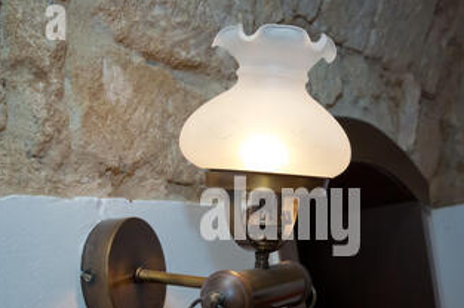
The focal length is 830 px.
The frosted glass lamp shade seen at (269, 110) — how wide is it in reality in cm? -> 13.3 cm.
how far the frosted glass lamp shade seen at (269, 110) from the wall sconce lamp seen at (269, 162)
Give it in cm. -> 4.5 cm.
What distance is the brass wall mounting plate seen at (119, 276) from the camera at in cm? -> 79.4 cm.
